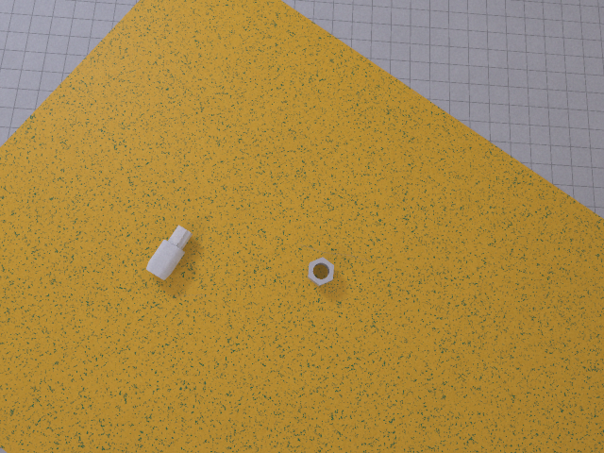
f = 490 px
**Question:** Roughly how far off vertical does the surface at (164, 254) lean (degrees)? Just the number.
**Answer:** 88

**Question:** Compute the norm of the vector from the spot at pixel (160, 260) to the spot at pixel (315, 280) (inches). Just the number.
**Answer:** 4.7

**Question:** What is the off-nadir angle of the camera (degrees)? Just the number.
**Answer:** 12

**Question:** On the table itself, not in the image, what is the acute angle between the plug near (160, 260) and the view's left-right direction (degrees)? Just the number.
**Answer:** 59

